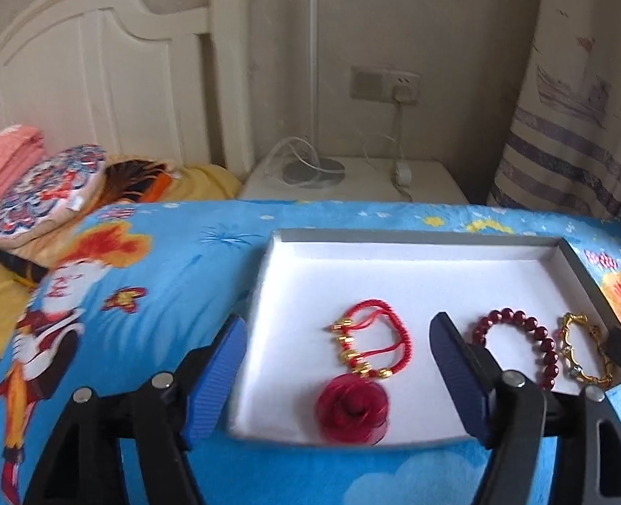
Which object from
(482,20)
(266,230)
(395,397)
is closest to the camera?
(395,397)

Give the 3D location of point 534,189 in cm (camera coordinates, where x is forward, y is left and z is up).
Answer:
(47.0, -43.6, 12.1)

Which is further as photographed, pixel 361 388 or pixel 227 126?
pixel 227 126

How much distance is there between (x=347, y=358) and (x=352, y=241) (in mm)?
105

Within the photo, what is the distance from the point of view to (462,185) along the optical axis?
82.5 cm

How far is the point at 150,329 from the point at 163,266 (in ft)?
0.227

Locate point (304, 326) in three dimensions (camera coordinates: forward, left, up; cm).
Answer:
(21.6, 0.5, -5.4)

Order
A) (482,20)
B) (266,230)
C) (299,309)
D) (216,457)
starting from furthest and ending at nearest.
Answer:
(482,20) > (266,230) > (299,309) > (216,457)

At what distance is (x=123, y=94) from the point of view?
673 millimetres

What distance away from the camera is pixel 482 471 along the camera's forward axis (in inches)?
4.87

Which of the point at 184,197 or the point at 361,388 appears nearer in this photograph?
the point at 361,388

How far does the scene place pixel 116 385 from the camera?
0.174 metres

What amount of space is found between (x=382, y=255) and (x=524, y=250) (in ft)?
0.487

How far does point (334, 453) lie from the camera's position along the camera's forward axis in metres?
0.146

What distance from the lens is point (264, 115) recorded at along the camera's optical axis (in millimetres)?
755

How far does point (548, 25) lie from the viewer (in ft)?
1.074

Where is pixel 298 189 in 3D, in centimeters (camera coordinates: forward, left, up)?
(66.9, 2.8, 13.9)

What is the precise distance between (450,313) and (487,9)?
0.796 meters

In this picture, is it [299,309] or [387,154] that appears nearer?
[299,309]

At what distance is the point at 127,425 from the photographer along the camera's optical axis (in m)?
0.062

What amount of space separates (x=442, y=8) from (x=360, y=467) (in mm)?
869

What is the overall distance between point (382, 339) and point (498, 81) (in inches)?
31.73

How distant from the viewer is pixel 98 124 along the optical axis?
2.390ft
